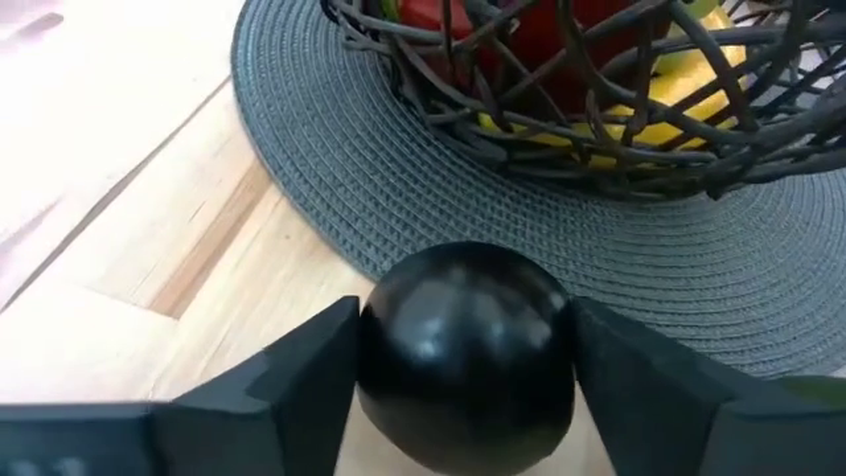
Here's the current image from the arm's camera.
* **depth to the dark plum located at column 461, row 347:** 9.2 centimeters
